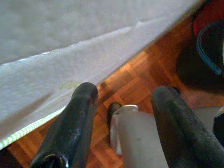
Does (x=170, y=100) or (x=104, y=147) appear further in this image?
(x=104, y=147)

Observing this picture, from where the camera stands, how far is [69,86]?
19.0 centimetres

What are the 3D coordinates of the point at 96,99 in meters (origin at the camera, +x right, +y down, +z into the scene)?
(-0.011, 0.011, 0.098)

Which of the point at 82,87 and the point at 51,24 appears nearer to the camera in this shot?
the point at 51,24

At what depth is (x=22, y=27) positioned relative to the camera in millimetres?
61

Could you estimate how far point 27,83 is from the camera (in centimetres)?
10.7

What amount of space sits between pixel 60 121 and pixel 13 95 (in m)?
0.071

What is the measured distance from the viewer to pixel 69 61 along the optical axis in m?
0.122

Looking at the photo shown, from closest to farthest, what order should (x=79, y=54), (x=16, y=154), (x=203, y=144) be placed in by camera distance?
(x=203, y=144) → (x=79, y=54) → (x=16, y=154)

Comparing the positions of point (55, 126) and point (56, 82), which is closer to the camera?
point (55, 126)

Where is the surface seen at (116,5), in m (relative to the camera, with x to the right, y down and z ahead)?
(0.003, -0.052, 0.094)

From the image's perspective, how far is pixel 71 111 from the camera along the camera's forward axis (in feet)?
0.222

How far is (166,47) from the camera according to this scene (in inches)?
26.12

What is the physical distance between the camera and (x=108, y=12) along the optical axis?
94 millimetres

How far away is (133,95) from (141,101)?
0.147ft

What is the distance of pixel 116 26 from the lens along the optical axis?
12.4 cm

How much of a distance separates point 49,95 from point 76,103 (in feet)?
0.390

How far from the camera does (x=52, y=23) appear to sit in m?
0.071

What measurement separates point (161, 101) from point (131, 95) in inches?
22.85

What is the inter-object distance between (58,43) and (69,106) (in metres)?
0.043

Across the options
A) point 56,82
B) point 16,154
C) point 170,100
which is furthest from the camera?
point 16,154

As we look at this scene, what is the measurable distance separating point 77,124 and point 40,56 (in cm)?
5.2

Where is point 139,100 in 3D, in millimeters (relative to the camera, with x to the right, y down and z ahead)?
(129, 75, 664)
